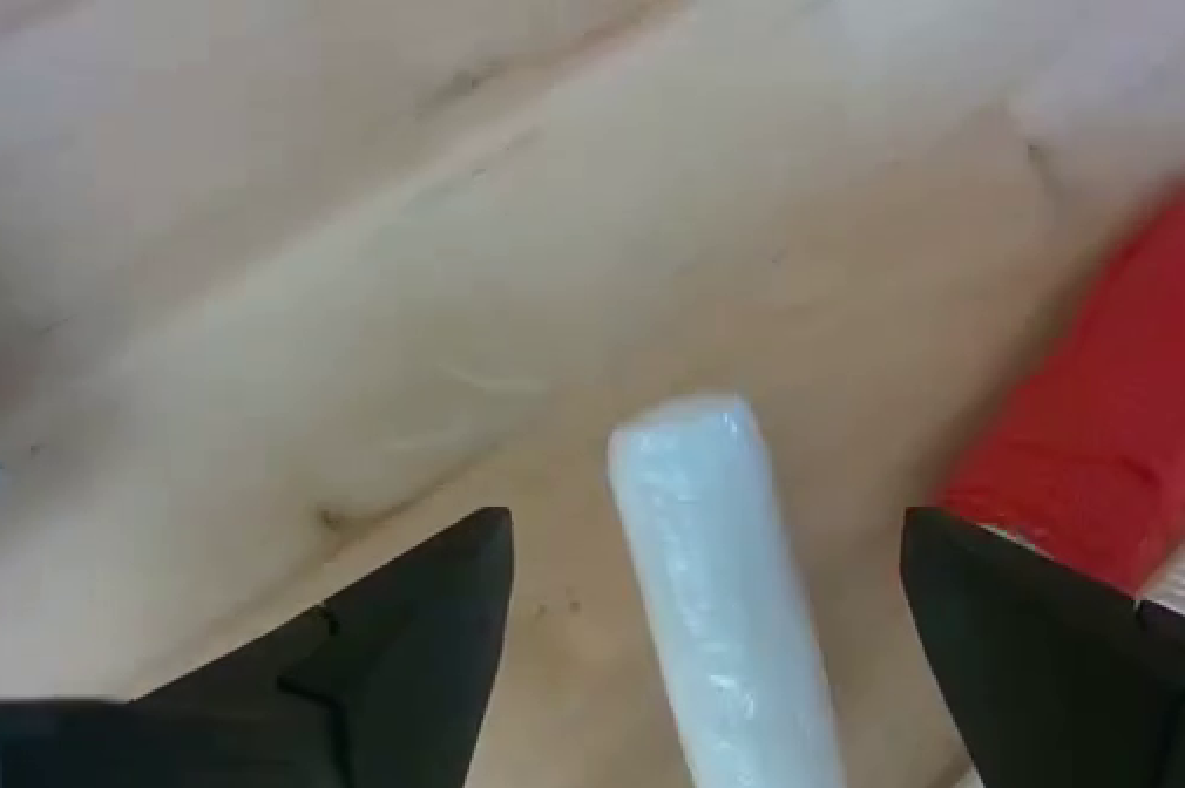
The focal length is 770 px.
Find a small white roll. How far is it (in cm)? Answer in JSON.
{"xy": [726, 615], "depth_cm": 12.4}
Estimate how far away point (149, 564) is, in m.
0.121
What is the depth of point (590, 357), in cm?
13.7
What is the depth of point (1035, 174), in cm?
15.8
